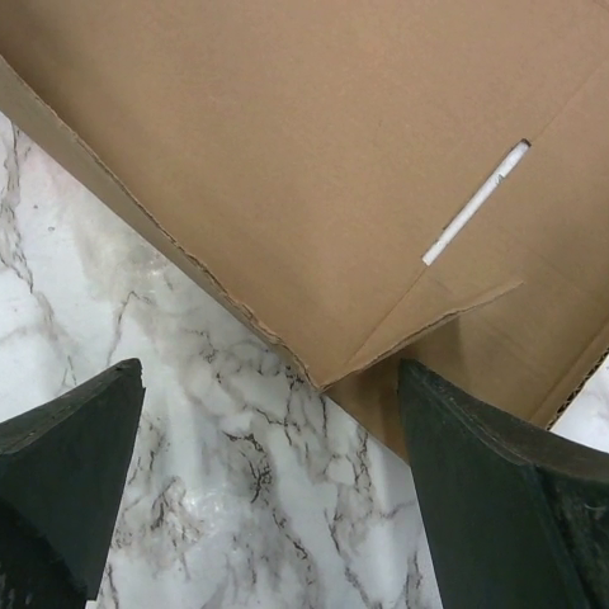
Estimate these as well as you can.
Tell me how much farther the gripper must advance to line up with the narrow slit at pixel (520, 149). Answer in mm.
74 millimetres
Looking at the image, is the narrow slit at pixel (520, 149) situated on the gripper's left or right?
right
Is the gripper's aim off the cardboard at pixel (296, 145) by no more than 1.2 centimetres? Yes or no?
no
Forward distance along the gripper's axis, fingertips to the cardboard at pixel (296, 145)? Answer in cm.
8.2 centimetres
